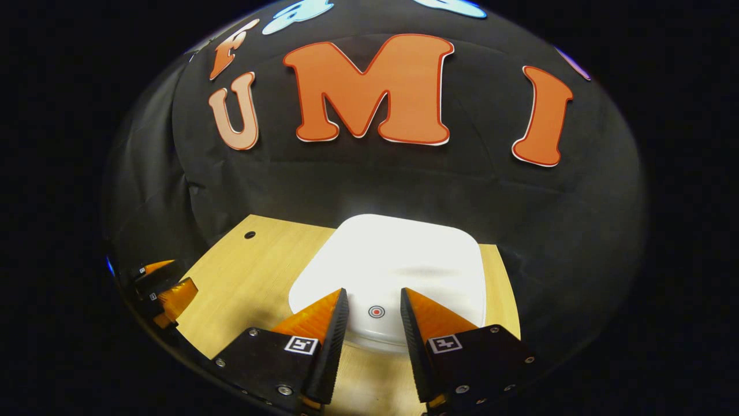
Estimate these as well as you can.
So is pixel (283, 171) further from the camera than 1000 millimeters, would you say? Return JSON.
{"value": false}

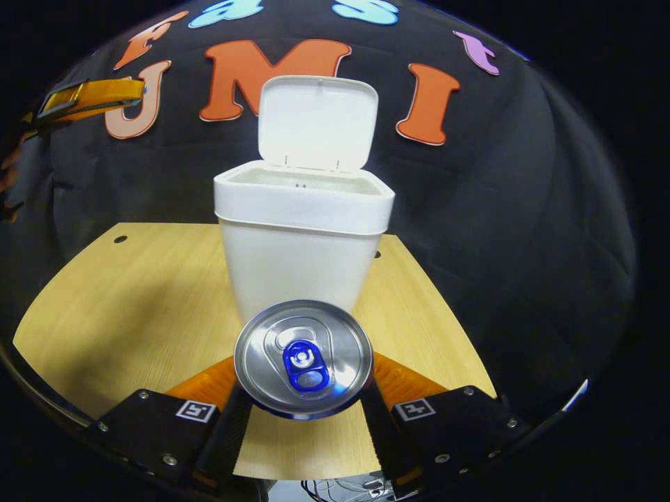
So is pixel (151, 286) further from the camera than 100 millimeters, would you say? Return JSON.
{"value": true}

